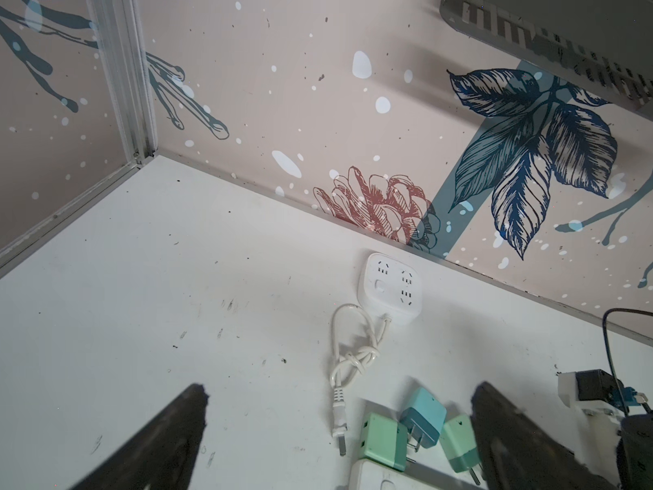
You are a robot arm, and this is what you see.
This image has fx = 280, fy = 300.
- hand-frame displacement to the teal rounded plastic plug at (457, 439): 14.1 cm right, 24.8 cm down, 12.3 cm forward.
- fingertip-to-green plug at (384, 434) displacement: 5.3 cm right, 22.1 cm down, 11.5 cm forward.
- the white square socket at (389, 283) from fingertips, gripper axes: 8.6 cm right, 16.3 cm down, 29.4 cm forward.
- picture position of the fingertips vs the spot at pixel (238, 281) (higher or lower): Lower.
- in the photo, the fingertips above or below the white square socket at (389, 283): Below.
